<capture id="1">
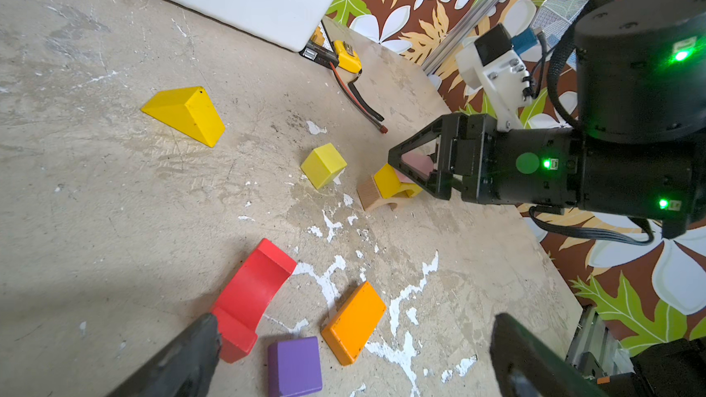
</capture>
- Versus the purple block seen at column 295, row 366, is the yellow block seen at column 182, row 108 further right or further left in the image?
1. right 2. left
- 2.
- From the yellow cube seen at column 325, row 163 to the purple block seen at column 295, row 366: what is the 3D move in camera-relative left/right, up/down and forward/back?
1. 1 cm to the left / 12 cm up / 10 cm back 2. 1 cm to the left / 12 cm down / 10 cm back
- 2.
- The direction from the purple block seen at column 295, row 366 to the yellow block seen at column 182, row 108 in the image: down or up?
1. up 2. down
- 1.
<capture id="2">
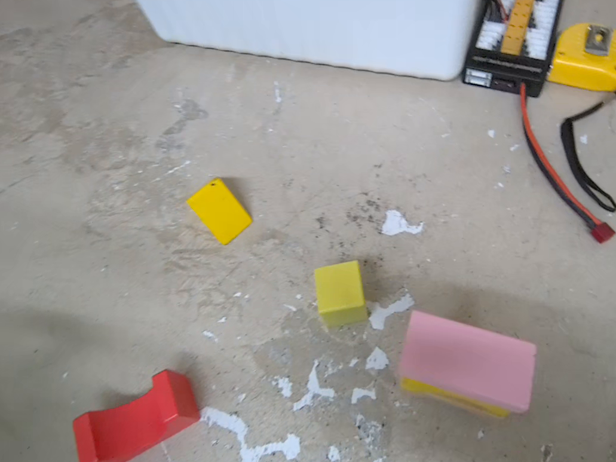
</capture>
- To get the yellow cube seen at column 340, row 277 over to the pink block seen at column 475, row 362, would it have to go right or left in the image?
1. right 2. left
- 1.
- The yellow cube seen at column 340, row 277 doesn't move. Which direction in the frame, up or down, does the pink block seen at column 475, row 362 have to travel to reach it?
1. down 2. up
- 2.
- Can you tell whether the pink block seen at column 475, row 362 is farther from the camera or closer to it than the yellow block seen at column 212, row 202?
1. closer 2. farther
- 1.
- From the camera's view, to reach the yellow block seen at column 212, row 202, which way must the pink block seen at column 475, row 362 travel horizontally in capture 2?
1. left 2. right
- 1.
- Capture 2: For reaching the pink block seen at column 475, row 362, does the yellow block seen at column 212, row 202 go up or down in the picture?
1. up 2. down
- 2.
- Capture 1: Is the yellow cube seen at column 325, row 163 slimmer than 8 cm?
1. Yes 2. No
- 1.
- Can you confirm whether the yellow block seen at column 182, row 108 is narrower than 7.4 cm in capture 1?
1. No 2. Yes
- 2.
